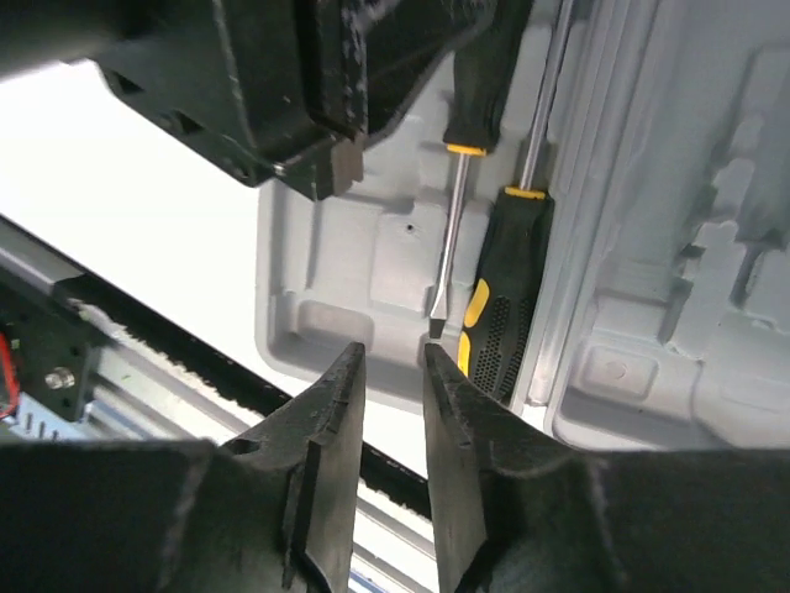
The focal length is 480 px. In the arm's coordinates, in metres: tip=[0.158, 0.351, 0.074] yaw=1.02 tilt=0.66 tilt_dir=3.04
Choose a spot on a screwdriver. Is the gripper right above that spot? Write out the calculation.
Screwdriver: pixel (498, 320)
Going straight down, the gripper lands at: (430, 303)
Offset right in the image ≈ 0.027 m
Offset up in the image ≈ -0.001 m
Image right, in the arm's axes = (cos(yaw), sin(yaw)) = (cos(1.02), sin(1.02)) = (0.523, 0.852)
Image up, in the arm's axes = (-sin(yaw), cos(yaw)) = (-0.852, 0.523)
Move = offset right × image right + offset up × image up = 0.027 × (0.523, 0.852) + (-0.001) × (-0.852, 0.523) = (0.015, 0.022) m
Target = tip + move = (0.158, 0.351) + (0.015, 0.022) = (0.173, 0.373) m
Length of the move = √(0.015² + 0.022²) = 0.027 m
Lined up (within 0.02 m)? 0.027 ≥ 0.02, so no
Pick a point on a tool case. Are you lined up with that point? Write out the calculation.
Tool case: pixel (659, 342)
Going straight down, the gripper lands at: (430, 303)
Offset right in the image ≈ 0.086 m
Offset up in the image ≈ -0.010 m
Image right, in the arm's axes = (cos(yaw), sin(yaw)) = (cos(1.02), sin(1.02)) = (0.523, 0.852)
Image up, in the arm's axes = (-sin(yaw), cos(yaw)) = (-0.852, 0.523)
Move = offset right × image right + offset up × image up = 0.086 × (0.523, 0.852) + (-0.010) × (-0.852, 0.523) = (0.053, 0.068) m
Target = tip + move = (0.158, 0.351) + (0.053, 0.068) = (0.211, 0.419) m
Length of the move = √(0.053² + 0.068²) = 0.086 m
Lined up (within 0.02 m)? 0.086 ≥ 0.02, so no
